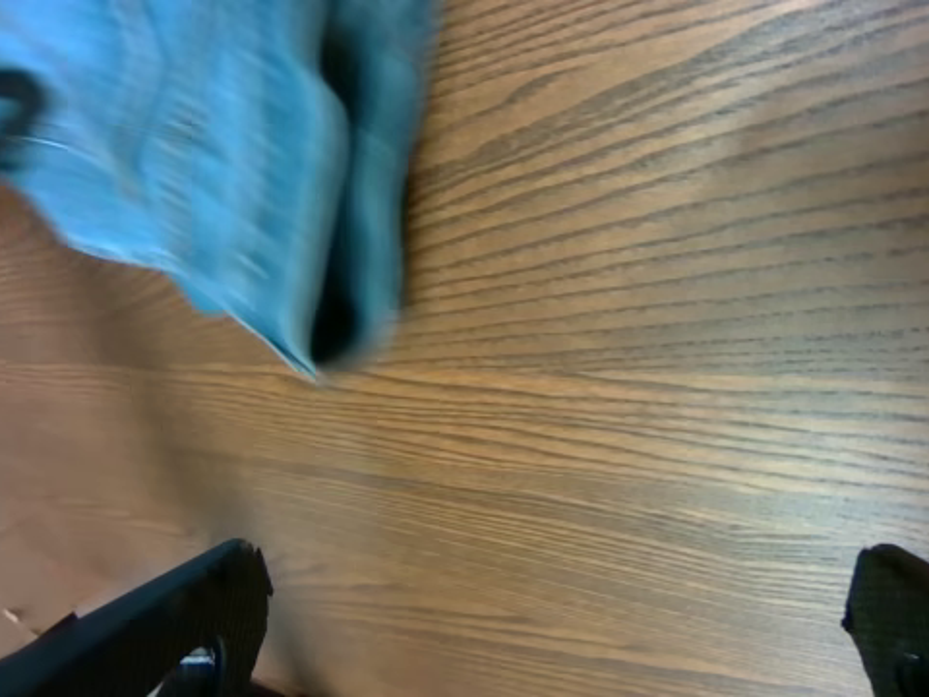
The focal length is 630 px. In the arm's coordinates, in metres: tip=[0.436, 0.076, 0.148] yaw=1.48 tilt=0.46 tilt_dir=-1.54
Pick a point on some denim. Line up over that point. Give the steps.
Denim: pixel (211, 155)
Going straight down, the gripper lands at: (757, 262)
Error right in the picture ~ -0.229 m
Error up in the picture ~ 0.022 m
Picture right, in the arm's axes = (cos(yaw), sin(yaw)) = (cos(1.48), sin(1.48)) = (0.091, 0.996)
Picture up, in the arm's axes = (-sin(yaw), cos(yaw)) = (-0.996, 0.091)
Move = error right * picture right + error up * picture up = -0.229 * (0.091, 0.996) + 0.022 * (-0.996, 0.091) = (-0.043, -0.226) m
New position = tip + move = (0.436, 0.076) + (-0.043, -0.226) = (0.393, -0.150) m
Distance to move = sqrt((-0.043)**2 + (-0.226)**2) = 0.230 m
Lined up before the move (within 0.02 m)? 0.230 >= 0.02, so no
